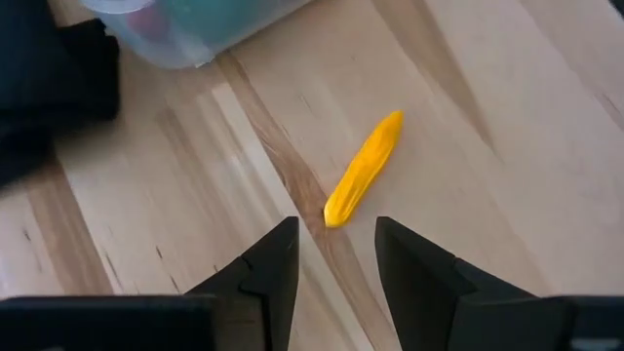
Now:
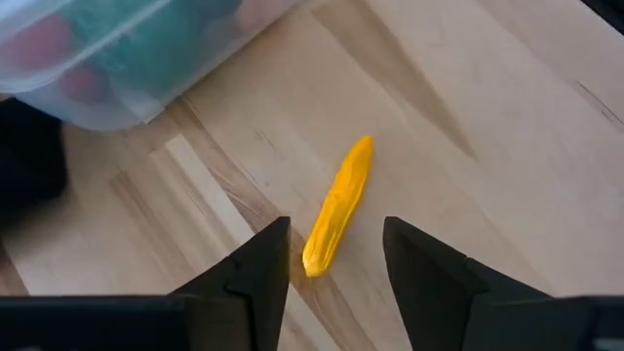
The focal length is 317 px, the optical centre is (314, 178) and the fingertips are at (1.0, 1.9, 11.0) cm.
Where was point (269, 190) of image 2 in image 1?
[301, 147]
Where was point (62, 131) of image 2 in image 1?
[120, 57]
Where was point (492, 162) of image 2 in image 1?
[509, 154]
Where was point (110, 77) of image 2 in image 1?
[172, 19]
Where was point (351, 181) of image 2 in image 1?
[378, 149]
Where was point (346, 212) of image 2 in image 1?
[370, 174]
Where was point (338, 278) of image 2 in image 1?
[352, 233]
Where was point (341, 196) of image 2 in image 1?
[367, 160]
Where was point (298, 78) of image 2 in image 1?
[342, 48]
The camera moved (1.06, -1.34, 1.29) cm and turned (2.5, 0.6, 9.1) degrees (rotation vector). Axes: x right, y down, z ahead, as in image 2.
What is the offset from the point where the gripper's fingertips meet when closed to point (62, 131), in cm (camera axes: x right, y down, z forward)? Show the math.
In image 1: (120, 57)
Lens distortion: small
Corrected for the turn = (120, 57) rotated by (-2.5, -0.6, -9.1) degrees = (103, 104)
Parallax in x = 103 - 62 = 41 px
Pixels from centre = 103 - 314 = -211 px
Depth = (focal length * move right - pixels from centre * move ahead) / parallax = (317 * 1.06 - (-211) * 1.29) / 41 = (336.02 - (-272.19)) / 41 = 608.21 / 41 = 14.8 cm
Right of the camera = (x - centre x) * depth / focal length = (62 - 314) * 14.8 / 317 = -11.8 cm
Down from the camera = (y - centre y) * depth / focal length = (131 - 178) * 14.8 / 317 = -2.2 cm
Offset = (right, down, depth) - fingertips = (-11.8, -2.2, 14.8) - (1.0, 1.9, 11.0) = (-12.8, -4.1, 3.8) cm
Between the fingers? no
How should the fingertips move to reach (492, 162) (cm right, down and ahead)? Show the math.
In image 1: (509, 154)
Lens distortion: small
Corrected for the turn = (509, 154) rotated by (-2.5, -0.6, -9.1) degrees = (499, 138)
Parallax in y = 138 - 162 = -24 px
Pixels from centre = 138 - 178 = -40 px
Depth = (focal length * move down - pixels from centre * move ahead) / parallax = (317 * (-1.34) - (-40) * 1.29) / (-24) = (-424.78 - (-51.6)) / (-24) = -373.18 / (-24) = 15.5 cm
Right of the camera = (x - centre x) * depth / focal length = (492 - 314) * 15.5 / 317 = 8.7 cm
Down from the camera = (y - centre y) * depth / focal length = (162 - 178) * 15.5 / 317 = -0.8 cm
Offset = (right, down, depth) - fingertips = (8.7, -0.8, 15.5) - (1.0, 1.9, 11.0) = (7.7, -2.7, 4.5) cm
Between the fingers? no
